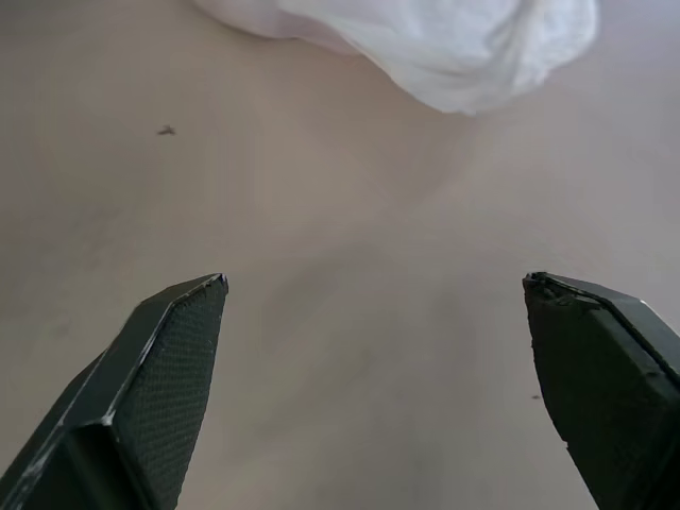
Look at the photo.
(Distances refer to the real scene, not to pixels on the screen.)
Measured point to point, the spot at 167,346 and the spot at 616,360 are 0.072 meters apart.
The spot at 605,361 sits 0.068 meters from the camera.
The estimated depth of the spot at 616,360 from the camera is 0.066 meters.
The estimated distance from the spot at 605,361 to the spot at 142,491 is 0.075 meters.
